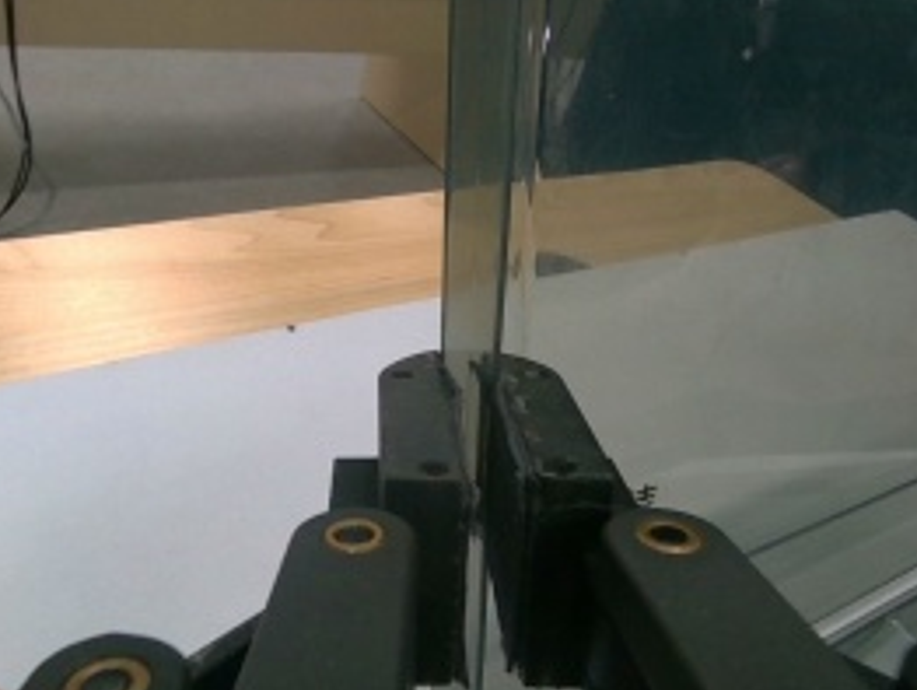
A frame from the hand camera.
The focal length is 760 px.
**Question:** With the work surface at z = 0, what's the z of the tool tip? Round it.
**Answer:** 8 centimetres.

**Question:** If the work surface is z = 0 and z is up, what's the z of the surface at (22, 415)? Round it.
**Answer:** 0 centimetres.

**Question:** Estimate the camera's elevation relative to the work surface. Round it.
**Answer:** 16 centimetres.

